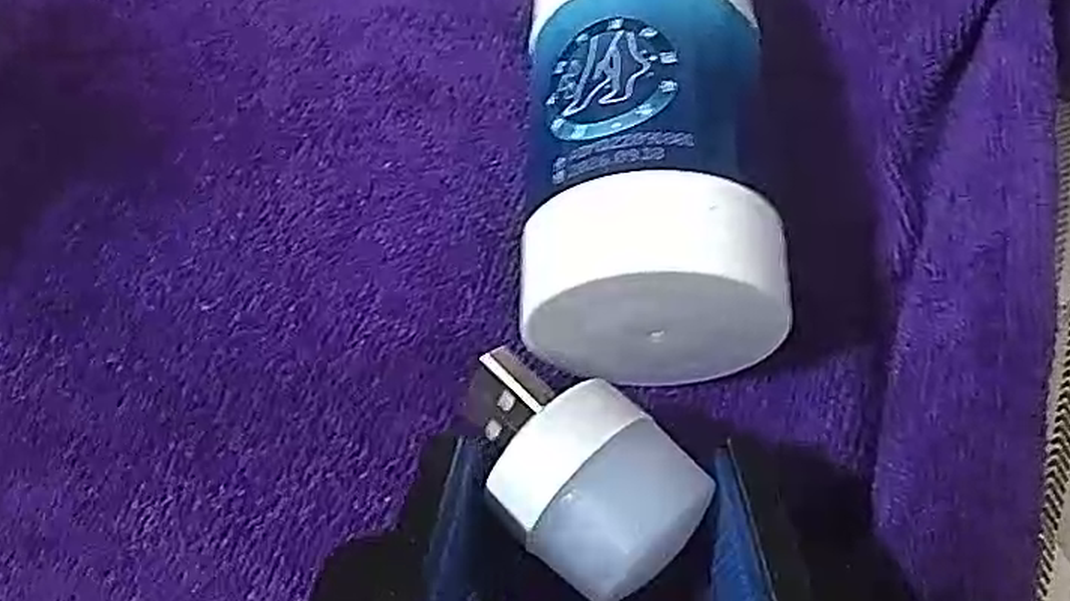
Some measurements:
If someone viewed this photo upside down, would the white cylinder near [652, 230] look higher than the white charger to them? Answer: No
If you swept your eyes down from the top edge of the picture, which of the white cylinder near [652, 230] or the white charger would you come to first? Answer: The white cylinder
